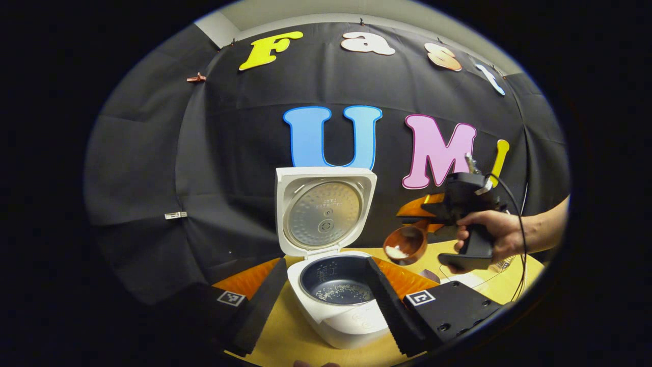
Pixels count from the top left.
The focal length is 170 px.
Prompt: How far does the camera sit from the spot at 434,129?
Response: 0.45 m

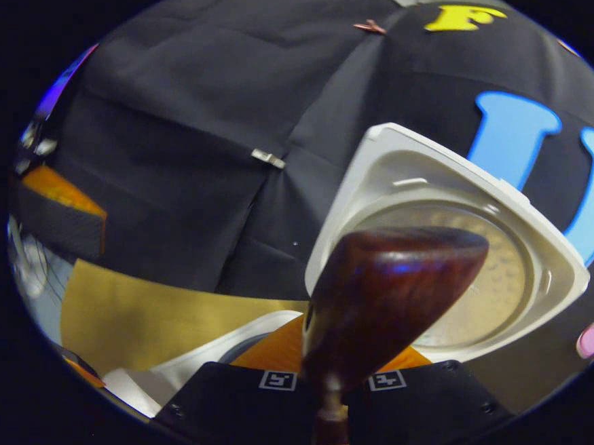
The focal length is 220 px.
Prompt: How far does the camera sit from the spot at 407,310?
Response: 0.04 m

